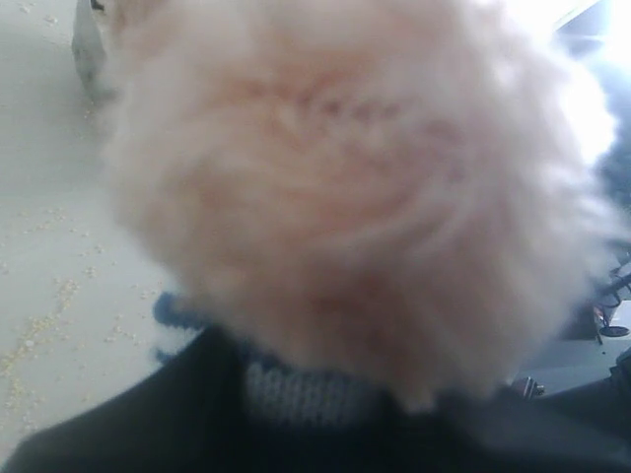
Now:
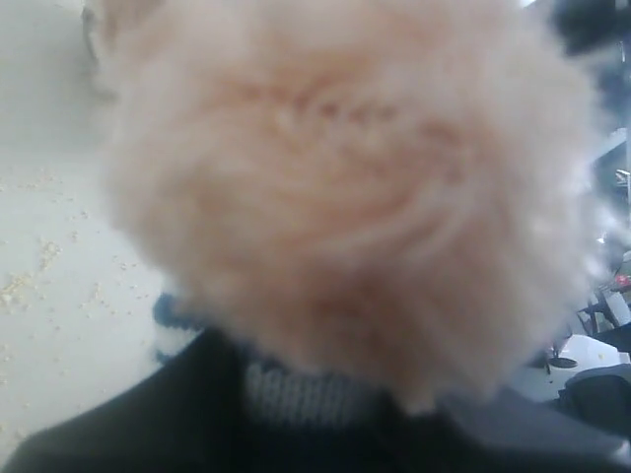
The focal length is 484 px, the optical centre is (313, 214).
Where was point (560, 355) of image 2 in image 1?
[611, 324]
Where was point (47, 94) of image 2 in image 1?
[49, 132]
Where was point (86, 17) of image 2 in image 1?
[76, 51]
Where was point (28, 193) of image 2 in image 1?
[39, 235]
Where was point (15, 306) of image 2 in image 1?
[38, 351]
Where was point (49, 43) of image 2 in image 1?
[46, 81]
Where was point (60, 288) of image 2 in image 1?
[81, 326]
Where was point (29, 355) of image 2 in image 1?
[56, 398]
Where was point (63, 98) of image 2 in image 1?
[65, 134]
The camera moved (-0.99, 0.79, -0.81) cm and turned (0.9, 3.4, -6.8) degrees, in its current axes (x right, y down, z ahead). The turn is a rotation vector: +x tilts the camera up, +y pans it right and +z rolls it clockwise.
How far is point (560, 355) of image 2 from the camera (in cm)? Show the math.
In image 1: (611, 324)
Lens distortion: small
Without the rotation = (611, 324) rotated by (-0.9, -3.4, 6.8) degrees = (559, 360)
Disparity in y = 360 - 355 = 5 px, too small to triangulate
Depth ≈ 125.5 cm
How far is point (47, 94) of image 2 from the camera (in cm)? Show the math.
In image 1: (49, 132)
Lens distortion: small
Without the rotation = (49, 132) rotated by (-0.9, -3.4, 6.8) degrees = (23, 104)
Disparity in x = 23 - 47 = -24 px
Pixels from centre = 23 - 313 = -290 px
Depth = (focal length * move right - pixels from centre * move ahead) / disparity = (484 * (-0.99) - (-290) * (-0.81)) / (-24) = (-479.16 - 234.9) / (-24) = -714.06 / (-24) = 29.8 cm
